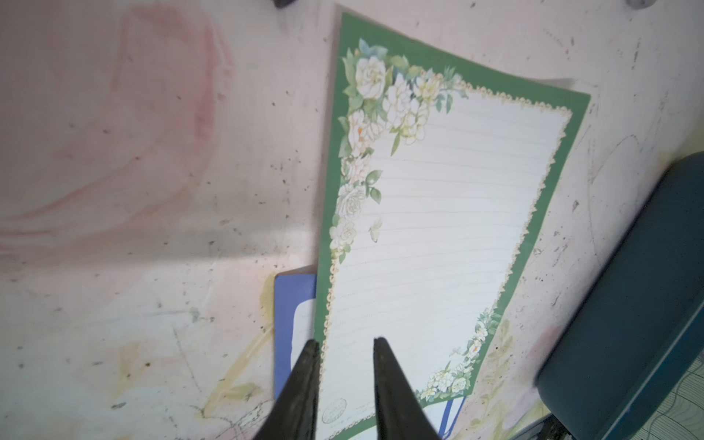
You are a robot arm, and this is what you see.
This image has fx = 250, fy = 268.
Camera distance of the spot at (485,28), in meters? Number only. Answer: 0.123
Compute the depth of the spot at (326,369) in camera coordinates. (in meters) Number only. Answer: 0.155
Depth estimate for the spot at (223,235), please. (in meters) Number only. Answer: 0.106
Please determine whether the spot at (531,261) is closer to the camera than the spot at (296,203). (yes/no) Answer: no
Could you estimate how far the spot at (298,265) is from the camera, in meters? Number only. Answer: 0.125
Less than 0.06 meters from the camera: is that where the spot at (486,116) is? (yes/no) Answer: no
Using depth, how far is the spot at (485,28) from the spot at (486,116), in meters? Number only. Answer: 0.040
